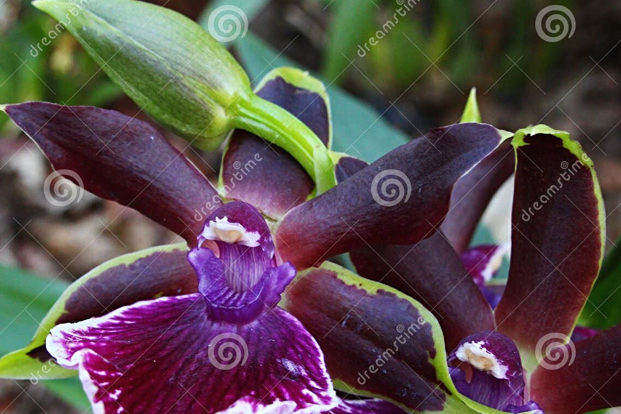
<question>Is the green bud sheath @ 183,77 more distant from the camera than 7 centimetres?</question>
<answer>yes</answer>
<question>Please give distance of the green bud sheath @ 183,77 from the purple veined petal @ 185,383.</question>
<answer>Best guess: 4.4 centimetres.</answer>
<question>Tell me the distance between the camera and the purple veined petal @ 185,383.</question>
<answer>The camera is 15.2 centimetres from the purple veined petal @ 185,383.</answer>
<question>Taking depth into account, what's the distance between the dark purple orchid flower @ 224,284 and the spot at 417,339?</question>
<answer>They're about 2.8 centimetres apart.</answer>
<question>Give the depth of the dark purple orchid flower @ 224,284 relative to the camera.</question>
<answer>Estimated at 16.4 centimetres.</answer>
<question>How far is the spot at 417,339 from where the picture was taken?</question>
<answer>Somewhere near 15.8 centimetres.</answer>
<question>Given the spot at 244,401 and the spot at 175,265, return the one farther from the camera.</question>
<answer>It's the spot at 175,265.</answer>
